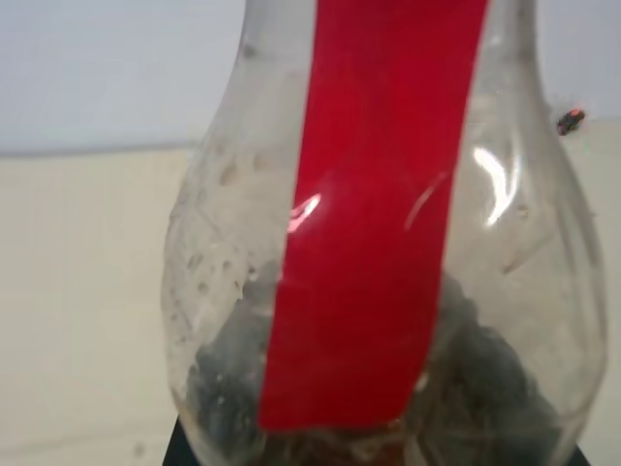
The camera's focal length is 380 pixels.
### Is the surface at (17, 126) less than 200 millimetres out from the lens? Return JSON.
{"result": false}

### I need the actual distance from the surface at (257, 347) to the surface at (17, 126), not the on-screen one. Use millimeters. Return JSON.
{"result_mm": 468}

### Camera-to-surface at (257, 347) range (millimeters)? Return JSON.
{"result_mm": 148}

